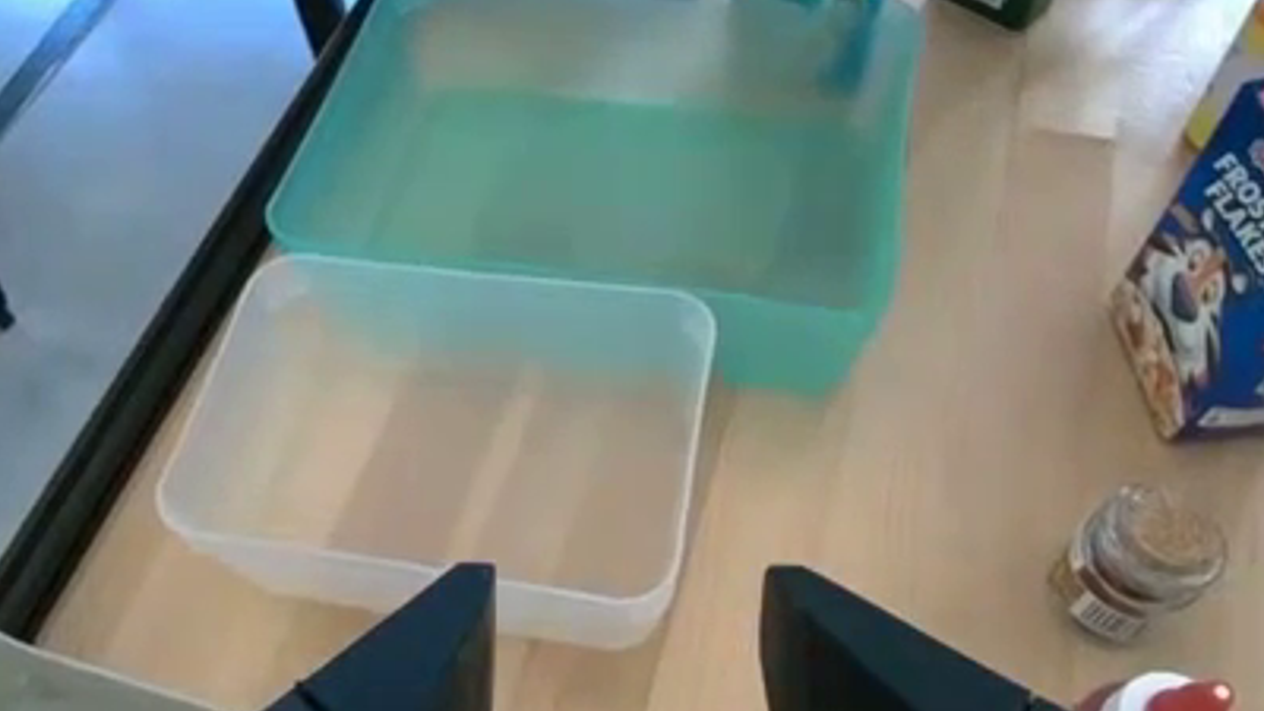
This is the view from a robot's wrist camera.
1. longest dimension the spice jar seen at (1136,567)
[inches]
2.2
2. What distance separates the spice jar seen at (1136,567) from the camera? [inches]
12.9
